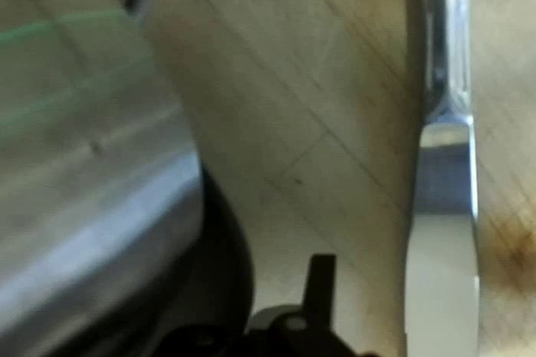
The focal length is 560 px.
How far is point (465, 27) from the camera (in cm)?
14.2
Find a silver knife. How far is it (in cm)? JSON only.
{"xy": [440, 263], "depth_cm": 16.7}
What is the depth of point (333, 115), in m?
0.153
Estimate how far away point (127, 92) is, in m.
0.081
